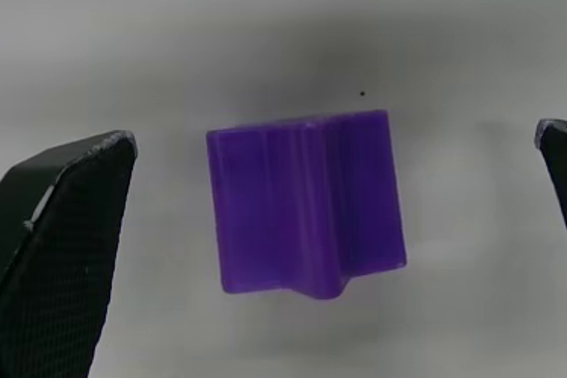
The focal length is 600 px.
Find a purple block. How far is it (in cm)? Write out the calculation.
Position in the image: (306, 195)
Opposite edges: (217, 221), (396, 198)
Apparent size = √((396 − 217)² + (221 − 198)²) = 180 px
Actual size ≈ 3.1 cm
Depth = focal length × actual size / apparent size = 600 × 3.1 / 180 = 10.3 cm
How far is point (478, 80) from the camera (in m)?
0.124
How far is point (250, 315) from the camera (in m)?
0.111
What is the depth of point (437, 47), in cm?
12.4
